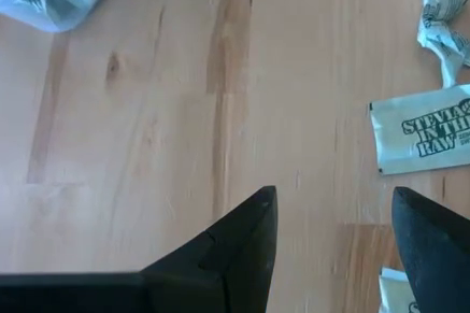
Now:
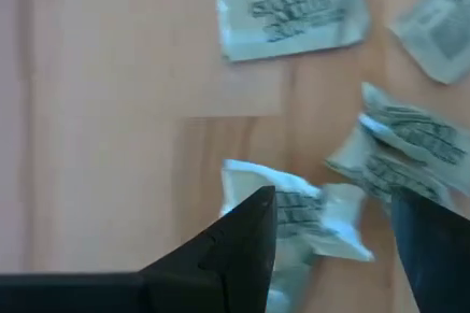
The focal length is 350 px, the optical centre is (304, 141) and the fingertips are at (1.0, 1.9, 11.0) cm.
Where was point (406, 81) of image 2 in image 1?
out of view
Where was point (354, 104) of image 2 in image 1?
out of view
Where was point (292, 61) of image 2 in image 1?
[442, 175]
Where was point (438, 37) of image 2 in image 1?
out of view
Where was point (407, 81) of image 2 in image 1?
out of view
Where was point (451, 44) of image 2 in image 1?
out of view
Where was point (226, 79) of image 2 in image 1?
[380, 190]
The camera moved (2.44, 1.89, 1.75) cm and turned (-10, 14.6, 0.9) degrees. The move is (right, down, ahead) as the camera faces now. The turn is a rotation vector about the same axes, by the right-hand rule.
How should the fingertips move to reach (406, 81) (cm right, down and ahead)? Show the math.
Same point in image 1: out of view, so can't triangulate
Depth ≈ 14.1 cm
Right of the camera = (x - centre x) * depth / focal length = (406 - 304) * 14.1 / 350 = 4.1 cm
Down from the camera = (y - centre y) * depth / focal length = (81 - 141) * 14.1 / 350 = -2.4 cm
From the fingertips = (right, down, depth) - fingertips = (4.1, -2.4, 14.1) - (1.0, 1.9, 11.0) = (3.1, -4.3, 3.1) cm
Would the fingertips close on that exact spot? no
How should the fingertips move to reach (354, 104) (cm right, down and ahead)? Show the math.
Same point in image 1: out of view, so can't triangulate
Depth ≈ 14.0 cm
Right of the camera = (x - centre x) * depth / focal length = (354 - 304) * 14.0 / 350 = 2.0 cm
Down from the camera = (y - centre y) * depth / focal length = (104 - 141) * 14.0 / 350 = -1.5 cm
From the fingertips = (right, down, depth) - fingertips = (2.0, -1.5, 14.0) - (1.0, 1.9, 11.0) = (1.0, -3.4, 3.0) cm
Would the fingertips close on that exact spot? no
